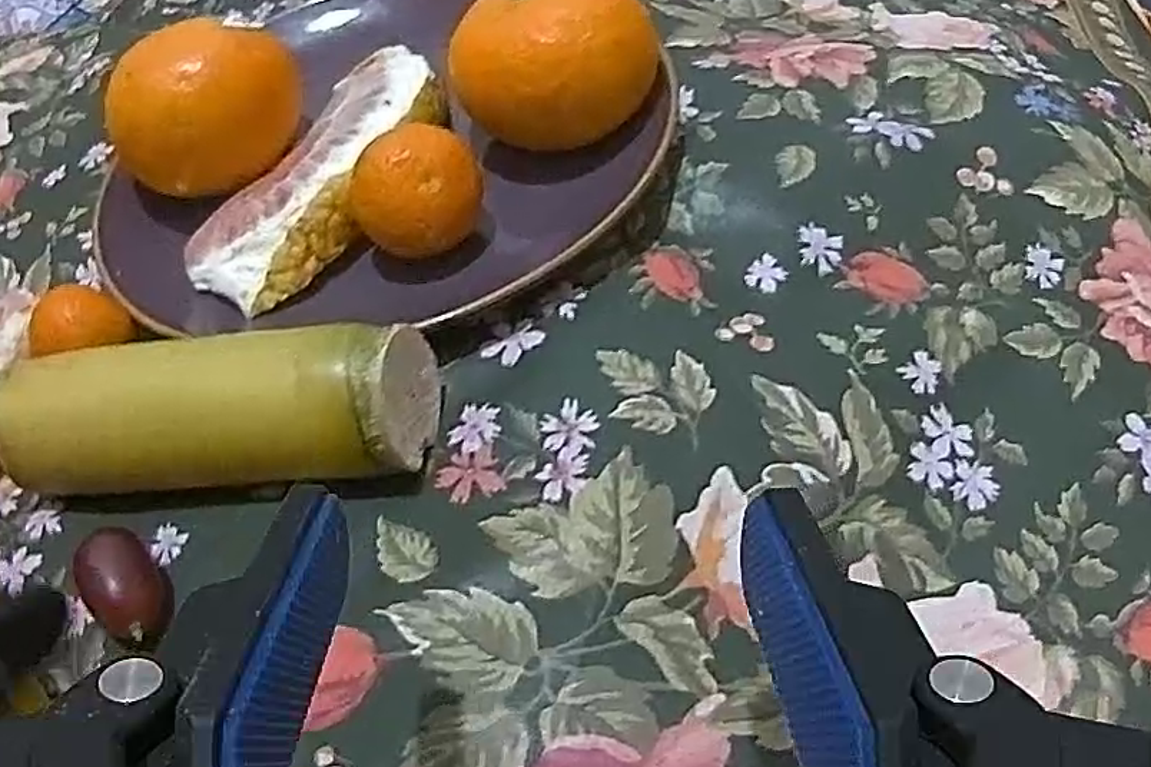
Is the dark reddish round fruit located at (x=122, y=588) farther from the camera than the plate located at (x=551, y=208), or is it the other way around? The plate, by depth.
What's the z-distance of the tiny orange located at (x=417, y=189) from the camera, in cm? It's about 22.6 cm away.
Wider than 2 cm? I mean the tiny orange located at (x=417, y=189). Yes
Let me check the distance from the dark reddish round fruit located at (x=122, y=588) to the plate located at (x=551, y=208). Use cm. My estimate is 15.4 cm.
